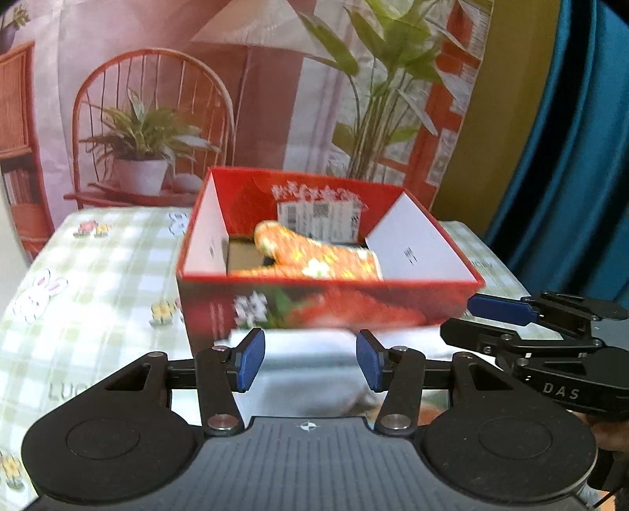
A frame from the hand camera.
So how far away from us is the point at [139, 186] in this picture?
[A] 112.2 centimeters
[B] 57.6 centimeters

[B]

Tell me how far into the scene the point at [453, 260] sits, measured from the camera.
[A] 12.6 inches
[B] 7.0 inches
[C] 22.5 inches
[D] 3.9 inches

[A]

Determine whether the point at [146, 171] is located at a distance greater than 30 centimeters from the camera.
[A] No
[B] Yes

[B]

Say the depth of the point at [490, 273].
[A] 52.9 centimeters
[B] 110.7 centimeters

[A]

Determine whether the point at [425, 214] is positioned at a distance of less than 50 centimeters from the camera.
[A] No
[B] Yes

[B]

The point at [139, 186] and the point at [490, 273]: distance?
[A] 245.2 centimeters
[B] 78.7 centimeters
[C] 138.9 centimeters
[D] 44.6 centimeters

[B]

